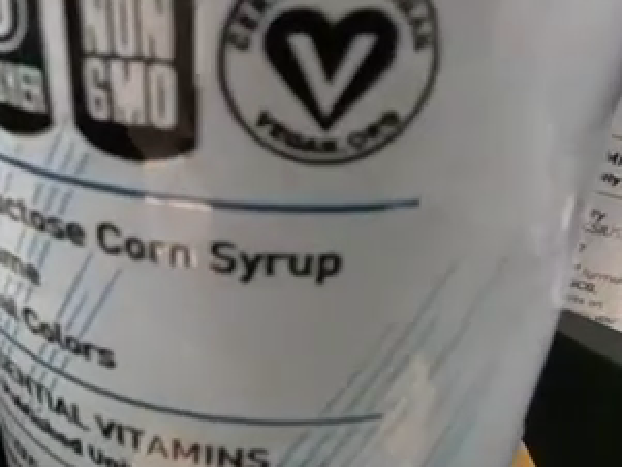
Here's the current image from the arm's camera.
### What's the depth of the surface at x=540, y=422 in this frame?
[A] 0.098 metres [B] 0.208 metres
A

### Any idea how far the surface at x=36, y=410 is from the surface at x=474, y=430?
[A] 0.026 metres [B] 0.041 metres
B

### Guess how far the surface at x=36, y=410 is from the lens.
[A] 0.028 metres [B] 0.013 metres [C] 0.061 metres
C

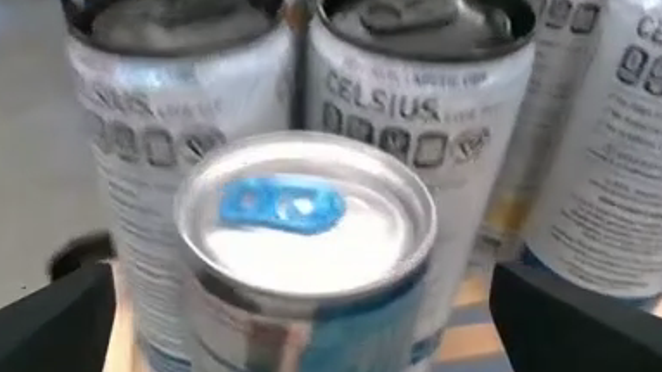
### What's the depth of the surface at x=550, y=250 in this frame?
[A] 0.130 metres [B] 0.219 metres
B

### Any idea how far the surface at x=180, y=7 is from the surface at x=170, y=239?
[A] 0.028 metres [B] 0.060 metres [C] 0.089 metres [D] 0.041 metres
B

### Guess how far the surface at x=170, y=239 is from the lens.
[A] 0.290 metres [B] 0.578 metres [C] 0.146 metres
C

